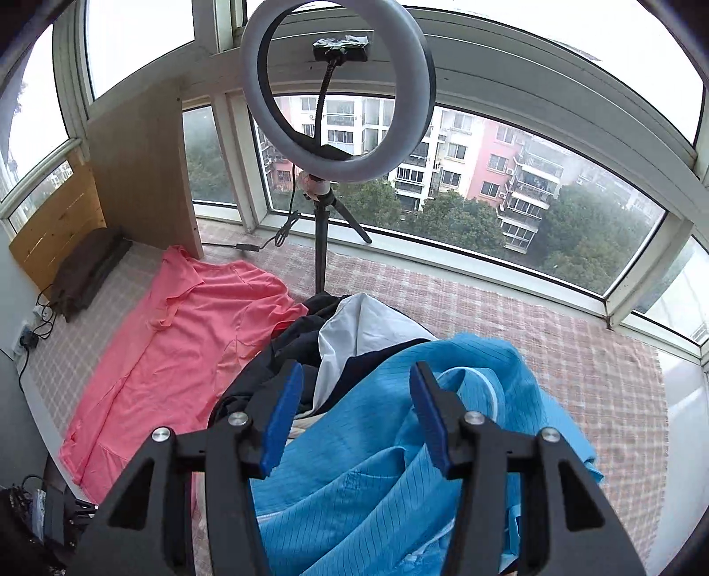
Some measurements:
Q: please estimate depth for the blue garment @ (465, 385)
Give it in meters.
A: roughly 0.186 m
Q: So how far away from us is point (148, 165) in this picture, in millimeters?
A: roughly 410 mm
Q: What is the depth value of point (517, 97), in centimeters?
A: roughly 22.2 cm
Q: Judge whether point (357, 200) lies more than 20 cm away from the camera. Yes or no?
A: yes
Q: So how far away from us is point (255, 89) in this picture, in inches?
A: roughly 10.6 in
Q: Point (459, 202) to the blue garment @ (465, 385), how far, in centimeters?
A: roughly 37.7 cm
